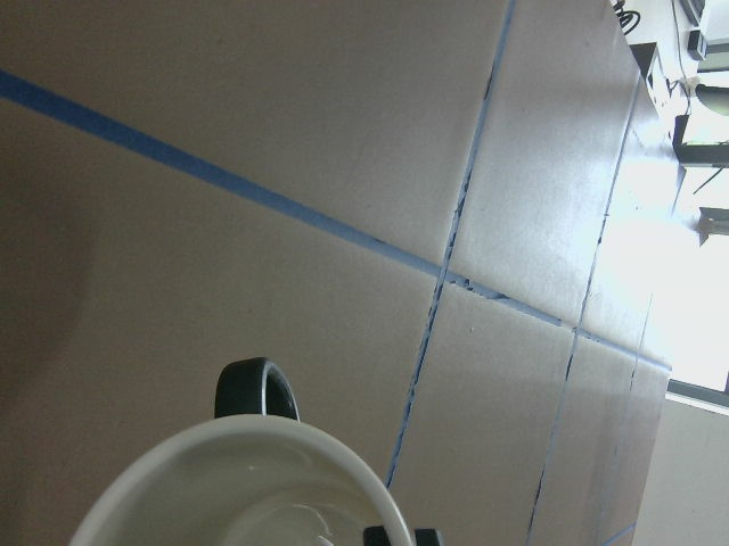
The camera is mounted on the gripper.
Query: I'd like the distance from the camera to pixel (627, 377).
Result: 1015 mm
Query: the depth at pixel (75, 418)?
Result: 253 mm
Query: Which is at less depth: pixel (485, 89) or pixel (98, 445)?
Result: pixel (98, 445)
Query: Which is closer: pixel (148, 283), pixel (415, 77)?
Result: pixel (148, 283)
